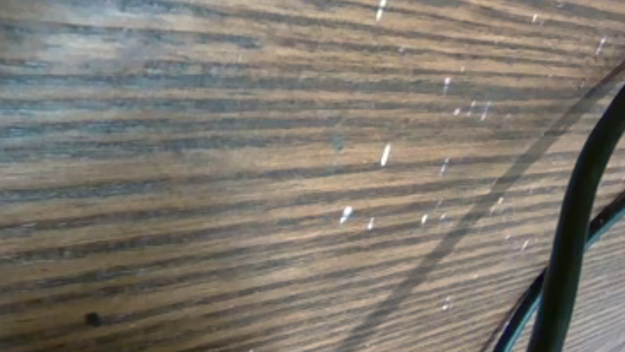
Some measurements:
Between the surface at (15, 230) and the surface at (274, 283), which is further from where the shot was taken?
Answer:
surface at (274, 283)
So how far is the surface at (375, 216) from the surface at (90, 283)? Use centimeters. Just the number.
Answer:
4.6
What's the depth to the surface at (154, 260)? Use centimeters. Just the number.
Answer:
7.1
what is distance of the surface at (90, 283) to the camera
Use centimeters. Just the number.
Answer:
6.6
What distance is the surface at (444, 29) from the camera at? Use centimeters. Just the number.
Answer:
8.5
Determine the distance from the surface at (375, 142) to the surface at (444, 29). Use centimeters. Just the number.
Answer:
1.9
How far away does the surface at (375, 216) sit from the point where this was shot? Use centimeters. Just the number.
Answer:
9.4
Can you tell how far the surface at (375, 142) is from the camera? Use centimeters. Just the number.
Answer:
8.6
